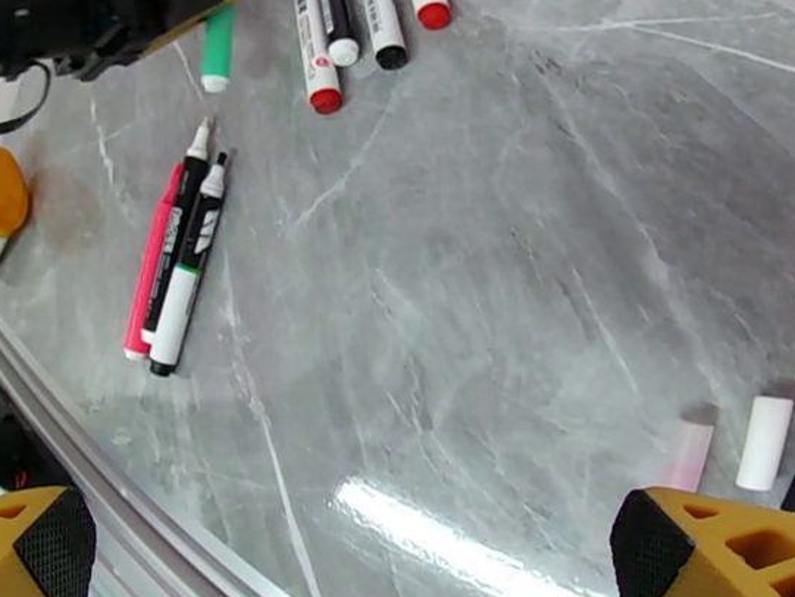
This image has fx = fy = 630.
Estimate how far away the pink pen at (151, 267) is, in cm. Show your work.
Actual size ≈ 10.4 cm
Opposite edges: (135, 360), (165, 192)
Apparent size = √((165 − 135)² + (360 − 192)²) = 171 px
Distance = focal length × actual size / apparent size = 630 × 10.4 / 171 = 38.3 cm
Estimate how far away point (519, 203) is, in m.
0.25
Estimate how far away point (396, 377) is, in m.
0.27
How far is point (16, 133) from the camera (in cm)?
58.9
